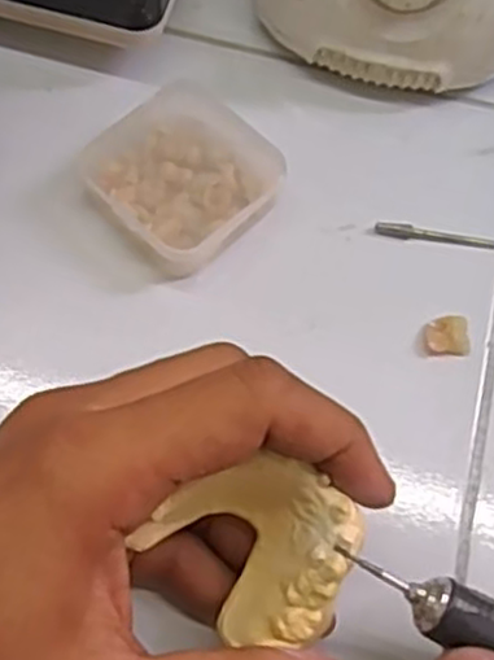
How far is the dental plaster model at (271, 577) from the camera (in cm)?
22.9
